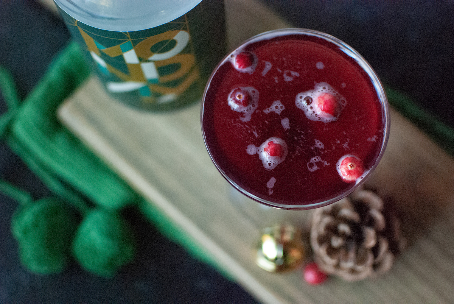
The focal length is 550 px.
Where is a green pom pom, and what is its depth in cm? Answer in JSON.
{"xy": [43, 235], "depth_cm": 39.7}
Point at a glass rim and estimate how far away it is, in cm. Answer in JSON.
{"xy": [361, 64], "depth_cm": 29.9}
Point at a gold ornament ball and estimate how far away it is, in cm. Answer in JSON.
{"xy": [280, 248], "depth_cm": 35.1}
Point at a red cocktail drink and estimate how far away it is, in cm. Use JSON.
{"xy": [295, 118], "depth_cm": 29.4}
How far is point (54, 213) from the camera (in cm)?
41.0
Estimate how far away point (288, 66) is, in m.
0.301
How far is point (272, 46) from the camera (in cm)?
30.4
